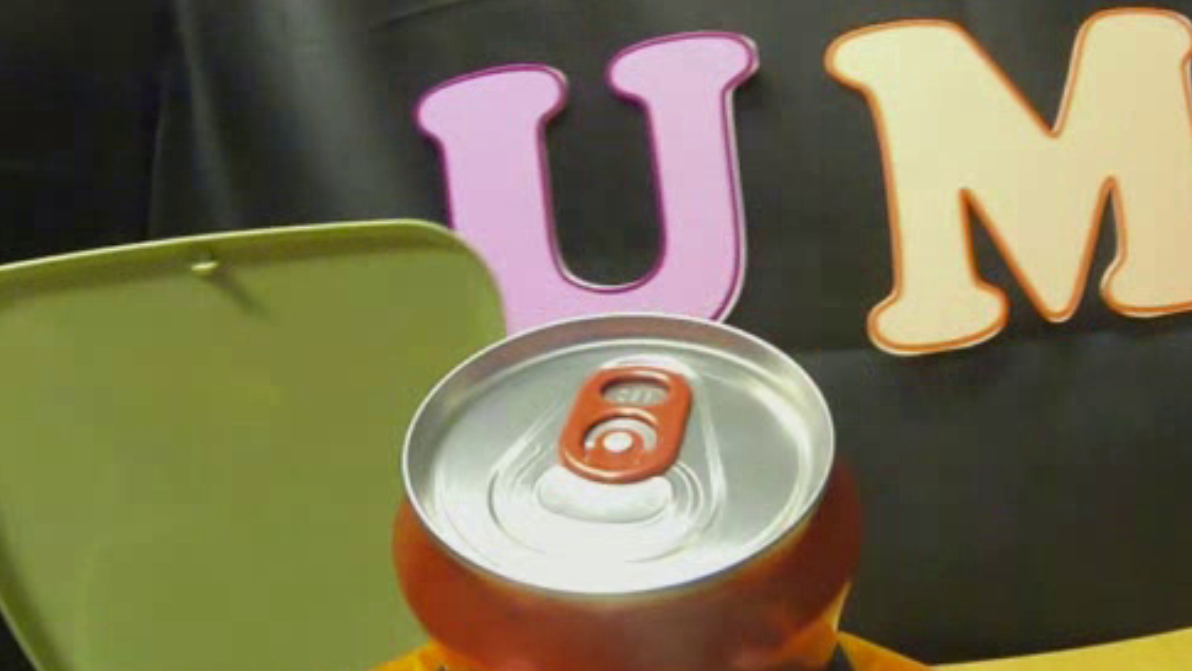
- Could a parallel gripper set to 3 cm close around the lid @ column 625, row 443?
= No
- Tell me the distance from the camera to the lid @ column 625, row 443. I need it in centimeters. Number only.
= 9.7
